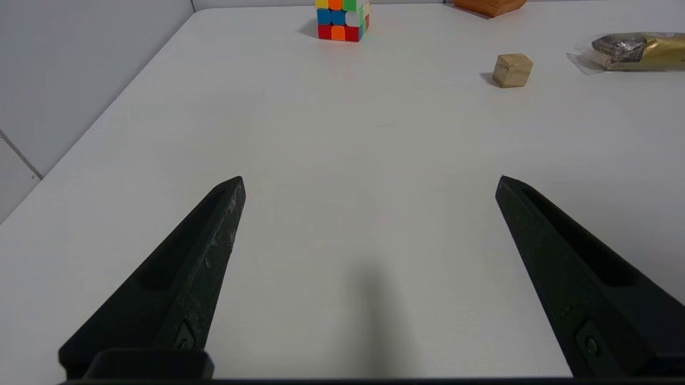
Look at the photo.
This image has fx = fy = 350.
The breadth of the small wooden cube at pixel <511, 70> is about 37mm.
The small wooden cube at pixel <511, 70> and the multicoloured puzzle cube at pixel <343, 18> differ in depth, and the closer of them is the small wooden cube.
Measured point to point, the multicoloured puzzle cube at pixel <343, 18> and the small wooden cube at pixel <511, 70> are 224mm apart.
